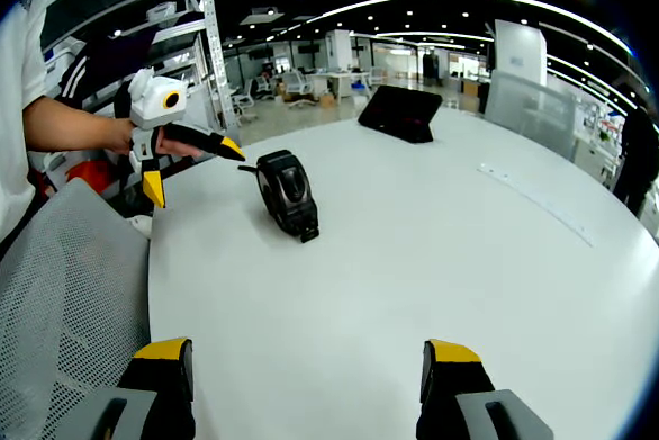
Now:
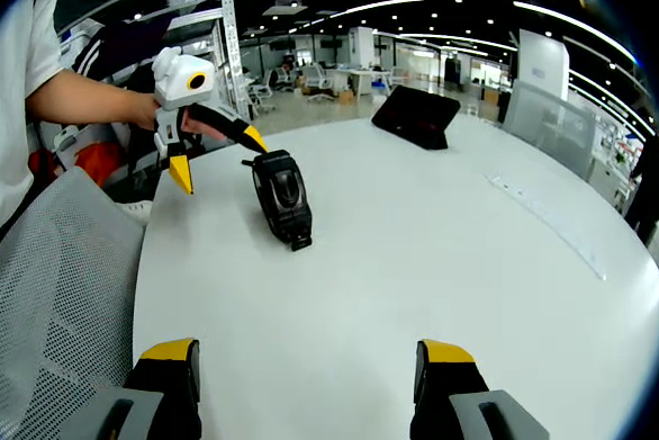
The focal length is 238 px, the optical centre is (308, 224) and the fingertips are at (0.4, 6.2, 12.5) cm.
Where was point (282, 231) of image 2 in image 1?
[291, 224]
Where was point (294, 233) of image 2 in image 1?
[302, 226]
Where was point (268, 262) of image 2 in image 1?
[276, 257]
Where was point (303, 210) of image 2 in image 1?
[308, 204]
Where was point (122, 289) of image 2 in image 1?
[132, 301]
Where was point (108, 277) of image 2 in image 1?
[117, 289]
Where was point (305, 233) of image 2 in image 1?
[313, 226]
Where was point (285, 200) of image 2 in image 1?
[292, 195]
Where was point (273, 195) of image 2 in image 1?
[281, 191]
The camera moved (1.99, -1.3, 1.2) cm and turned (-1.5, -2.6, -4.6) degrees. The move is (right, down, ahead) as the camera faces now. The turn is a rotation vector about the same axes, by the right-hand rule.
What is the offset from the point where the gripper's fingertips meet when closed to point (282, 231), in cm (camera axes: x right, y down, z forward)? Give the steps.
Match in image 1: (291, 224)
Lens distortion: small
With the camera's turn undone = (291, 224) rotated by (1.5, 2.6, 4.6) degrees = (302, 217)
Disparity in x = 302 − 282 = 20 px
Pixels from centre = 302 − 308 = -6 px
Depth = (focal length × move right − pixels from centre × move ahead) / disparity = (238 × 1.99 − (-6) × 1.2) / 20 = (473.62 − (-7.2)) / 20 = 480.82 / 20 = 24.0 cm
Right of the camera = (x − centre x) × depth / focal length = (282 − 308) × 24.0 / 238 = -2.6 cm
Down from the camera = (y − centre y) × depth / focal length = (231 − 224) × 24.0 / 238 = 0.7 cm
Offset = (right, down, depth) − fingertips = (-2.6, 0.7, 24.0) − (0.4, 6.2, 12.5) = (-3.0, -5.5, 11.5) cm
Between the fingers? no
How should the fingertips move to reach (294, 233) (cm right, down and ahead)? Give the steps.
Match in image 1: (302, 226)
Lens distortion: small
With the camera's turn undone = (302, 226) rotated by (1.5, 2.6, 4.6) degrees = (313, 220)
Disparity in x = 313 − 294 = 19 px
Pixels from centre = 313 − 308 = 5 px
Depth = (focal length × move right − pixels from centre × move ahead) / disparity = (238 × 1.99 − 5 × 1.2) / 19 = (473.62 − 6) / 19 = 467.62 / 19 = 24.6 cm
Right of the camera = (x − centre x) × depth / focal length = (294 − 308) × 24.6 / 238 = -1.4 cm
Down from the camera = (y − centre y) × depth / focal length = (233 − 224) × 24.6 / 238 = 0.9 cm
Offset = (right, down, depth) − fingertips = (-1.4, 0.9, 24.6) − (0.4, 6.2, 12.5) = (-1.8, -5.3, 12.1) cm
Between the fingers? no
